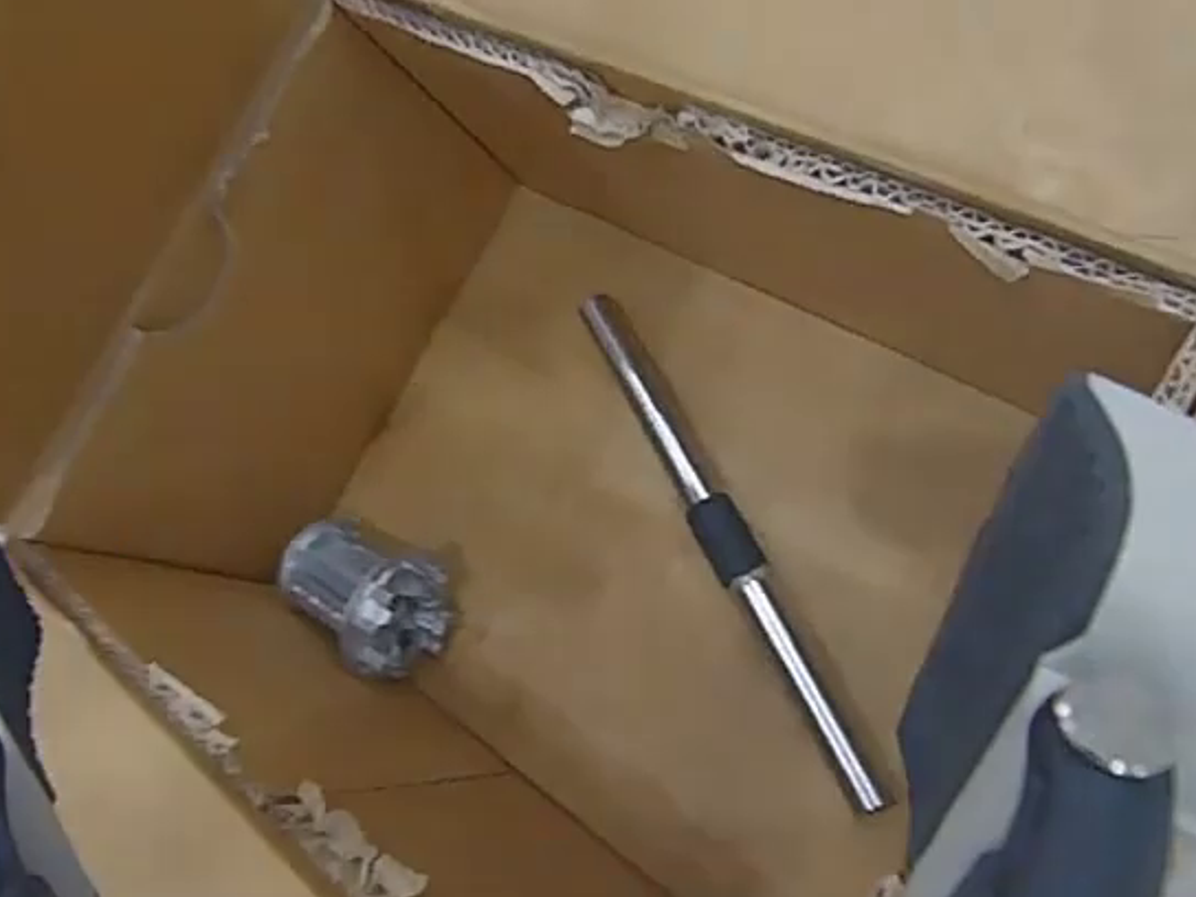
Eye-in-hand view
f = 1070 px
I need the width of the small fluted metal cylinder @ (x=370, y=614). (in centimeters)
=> 4.4
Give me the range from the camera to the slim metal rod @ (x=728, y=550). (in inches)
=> 15.4
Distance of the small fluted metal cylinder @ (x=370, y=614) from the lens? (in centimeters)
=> 40.0
